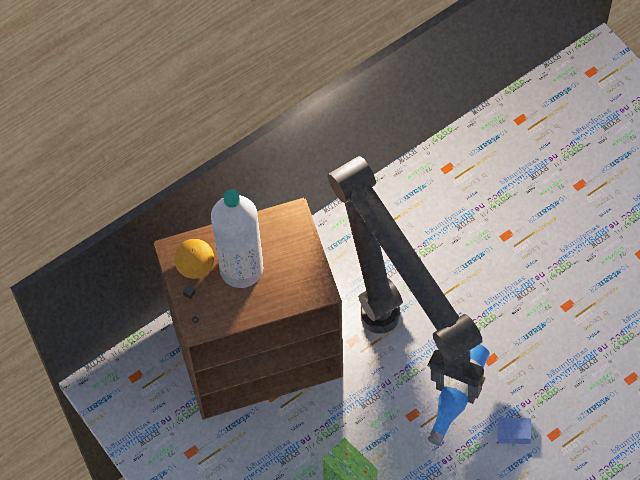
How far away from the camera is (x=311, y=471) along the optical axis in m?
3.782

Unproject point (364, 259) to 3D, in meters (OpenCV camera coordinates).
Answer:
(0.094, 0.041, 3.712)

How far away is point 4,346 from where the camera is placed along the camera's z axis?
474.4 centimetres

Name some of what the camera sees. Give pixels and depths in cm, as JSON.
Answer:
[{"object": "box", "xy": [514, 430], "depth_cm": 378.1}]

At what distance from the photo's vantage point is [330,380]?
3.871 m

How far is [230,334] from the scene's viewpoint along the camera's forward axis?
11.426 ft

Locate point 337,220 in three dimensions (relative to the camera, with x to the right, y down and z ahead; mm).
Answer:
(40, -45, 4045)

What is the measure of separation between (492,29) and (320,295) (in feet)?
2.579

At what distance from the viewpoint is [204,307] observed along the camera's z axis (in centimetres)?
350.6

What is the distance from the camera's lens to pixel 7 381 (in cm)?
470.0

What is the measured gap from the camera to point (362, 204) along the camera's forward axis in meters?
3.515

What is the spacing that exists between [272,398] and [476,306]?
0.503 m

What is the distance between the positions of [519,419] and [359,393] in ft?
1.156

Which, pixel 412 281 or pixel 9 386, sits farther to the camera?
pixel 9 386

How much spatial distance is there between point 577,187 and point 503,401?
559mm

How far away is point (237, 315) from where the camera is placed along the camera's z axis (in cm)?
349.7

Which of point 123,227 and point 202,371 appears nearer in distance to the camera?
point 123,227

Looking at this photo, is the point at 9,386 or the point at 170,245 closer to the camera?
the point at 170,245
